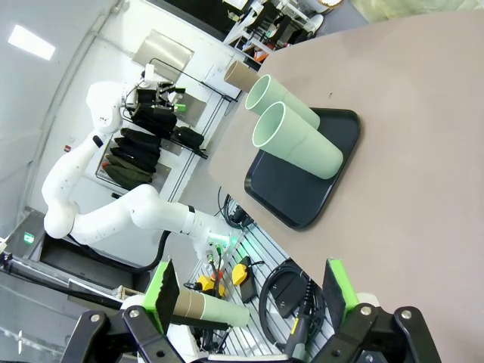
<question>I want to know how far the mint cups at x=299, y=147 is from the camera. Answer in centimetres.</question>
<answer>44.2 centimetres</answer>
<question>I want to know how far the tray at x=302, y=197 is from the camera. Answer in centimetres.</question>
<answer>55.5 centimetres</answer>
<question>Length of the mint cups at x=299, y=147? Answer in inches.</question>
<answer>6.8 inches</answer>
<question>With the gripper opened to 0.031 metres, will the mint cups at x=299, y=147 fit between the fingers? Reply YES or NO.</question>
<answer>NO</answer>
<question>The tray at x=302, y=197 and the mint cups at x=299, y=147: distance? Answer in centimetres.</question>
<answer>14.6 centimetres</answer>
